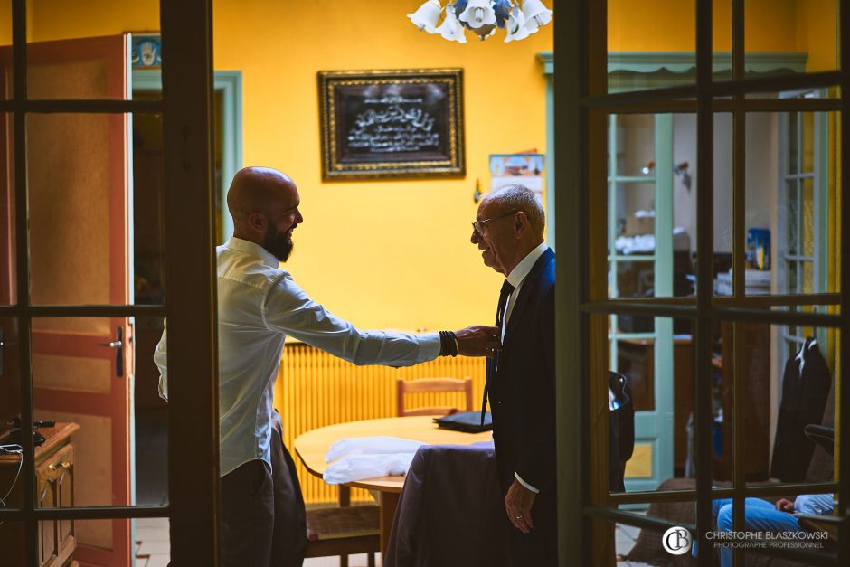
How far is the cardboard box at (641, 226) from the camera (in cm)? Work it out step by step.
Edges: (624, 226), (654, 226)
Real size: about 15.6 cm
Size in the image = 654 - 624 = 30 px
Focal length: about 880 px
Distance from the camera = focal length * real size / size in the image = 880 * 15.6 / 30 = 457.6 cm
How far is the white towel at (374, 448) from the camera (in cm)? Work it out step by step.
Edges: (326, 454), (423, 443)
Real size: about 35.6 cm
Size in the image = sqrt((423 - 326)^2 + (454 - 443)^2) = 98 px
Distance from the camera = focal length * real size / size in the image = 880 * 35.6 / 98 = 319.7 cm
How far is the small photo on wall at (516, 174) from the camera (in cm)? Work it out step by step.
Edges: (490, 176), (544, 176)
Real size: about 31.8 cm
Size in the image = 544 - 490 = 54 px
Distance from the camera = focal length * real size / size in the image = 880 * 31.8 / 54 = 518.2 cm
